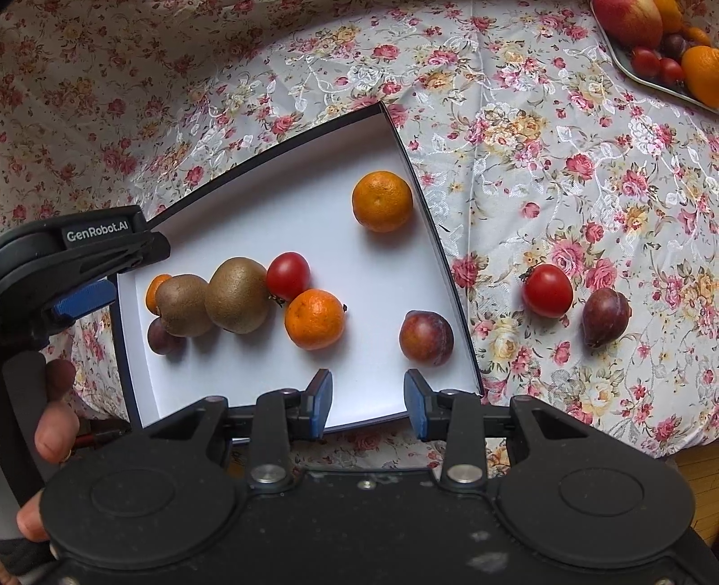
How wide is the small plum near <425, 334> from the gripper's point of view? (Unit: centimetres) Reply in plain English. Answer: Edge to edge, the small plum near <425, 334> spans 3.5 centimetres.
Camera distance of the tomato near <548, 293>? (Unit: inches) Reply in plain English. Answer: From where the picture was taken, the tomato near <548, 293> is about 7.4 inches away.
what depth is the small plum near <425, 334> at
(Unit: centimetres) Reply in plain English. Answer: Looking through the camera, the small plum near <425, 334> is about 20.2 centimetres away.
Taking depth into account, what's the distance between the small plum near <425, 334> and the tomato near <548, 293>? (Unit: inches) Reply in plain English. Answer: distance from the small plum near <425, 334> to the tomato near <548, 293> is roughly 3.2 inches
